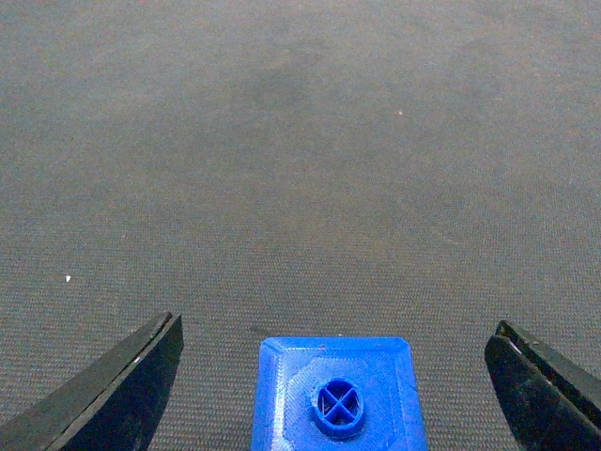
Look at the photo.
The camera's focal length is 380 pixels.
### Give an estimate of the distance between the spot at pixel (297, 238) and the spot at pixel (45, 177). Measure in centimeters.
20.5

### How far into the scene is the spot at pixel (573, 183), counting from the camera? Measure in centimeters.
27.4

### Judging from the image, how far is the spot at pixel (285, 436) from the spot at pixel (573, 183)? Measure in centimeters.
28.4

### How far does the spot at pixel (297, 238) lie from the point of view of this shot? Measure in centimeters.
23.7

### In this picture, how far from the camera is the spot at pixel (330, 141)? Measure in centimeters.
31.6

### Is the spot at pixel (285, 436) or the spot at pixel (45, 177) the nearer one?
spot at pixel (285, 436)

